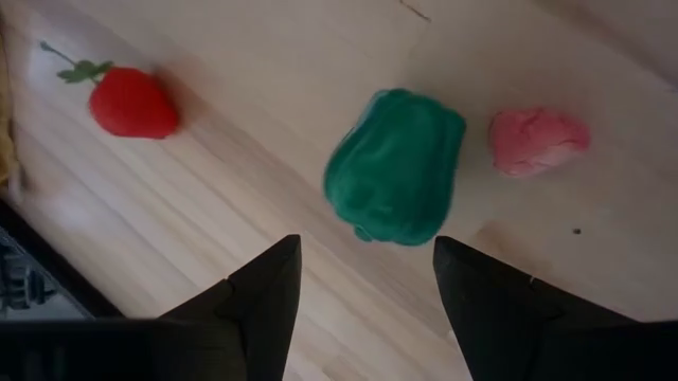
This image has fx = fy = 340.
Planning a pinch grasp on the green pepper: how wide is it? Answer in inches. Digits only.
1.6
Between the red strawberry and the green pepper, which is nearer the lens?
green pepper
